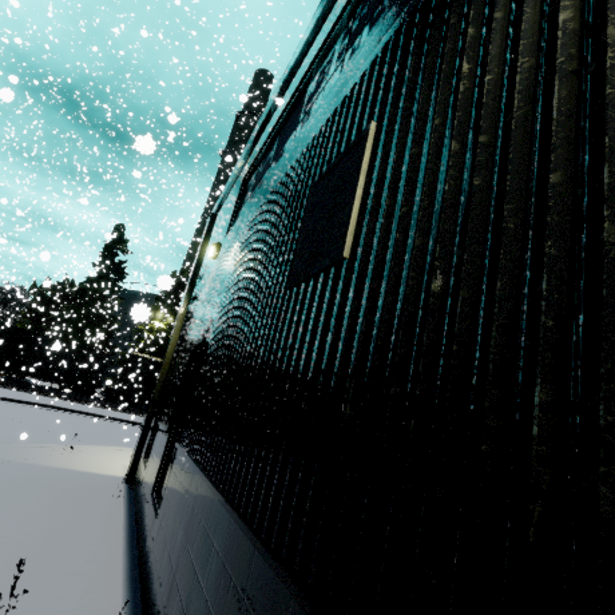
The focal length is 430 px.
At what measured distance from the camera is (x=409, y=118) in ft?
7.84

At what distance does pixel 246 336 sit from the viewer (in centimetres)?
437

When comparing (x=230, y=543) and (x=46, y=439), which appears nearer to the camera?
(x=230, y=543)

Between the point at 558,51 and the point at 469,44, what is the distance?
670mm

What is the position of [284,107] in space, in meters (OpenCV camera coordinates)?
(-0.39, -3.35, 6.92)

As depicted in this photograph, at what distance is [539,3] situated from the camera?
164cm

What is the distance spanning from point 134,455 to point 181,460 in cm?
615

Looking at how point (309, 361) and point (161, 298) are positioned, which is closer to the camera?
point (309, 361)

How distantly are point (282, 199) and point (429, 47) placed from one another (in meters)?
2.58

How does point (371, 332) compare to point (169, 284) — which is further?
point (169, 284)

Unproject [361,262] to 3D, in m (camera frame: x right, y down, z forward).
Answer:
(0.30, -0.26, 2.40)

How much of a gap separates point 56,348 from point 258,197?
584cm

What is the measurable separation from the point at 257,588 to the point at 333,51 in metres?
5.79

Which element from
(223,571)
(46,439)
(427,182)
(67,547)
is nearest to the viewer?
(427,182)

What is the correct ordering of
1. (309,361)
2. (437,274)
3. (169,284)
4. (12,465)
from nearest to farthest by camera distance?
(437,274) → (309,361) → (169,284) → (12,465)

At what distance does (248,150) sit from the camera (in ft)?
30.2

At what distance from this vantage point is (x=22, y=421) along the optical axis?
57.6ft

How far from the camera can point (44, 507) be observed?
7363mm

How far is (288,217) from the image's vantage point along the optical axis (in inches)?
170

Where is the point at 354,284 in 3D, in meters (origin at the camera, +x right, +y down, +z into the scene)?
(0.26, -0.14, 2.39)

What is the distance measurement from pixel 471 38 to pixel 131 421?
30.2 metres

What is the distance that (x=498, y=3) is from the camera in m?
1.91

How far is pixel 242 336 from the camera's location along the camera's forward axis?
4.54 metres
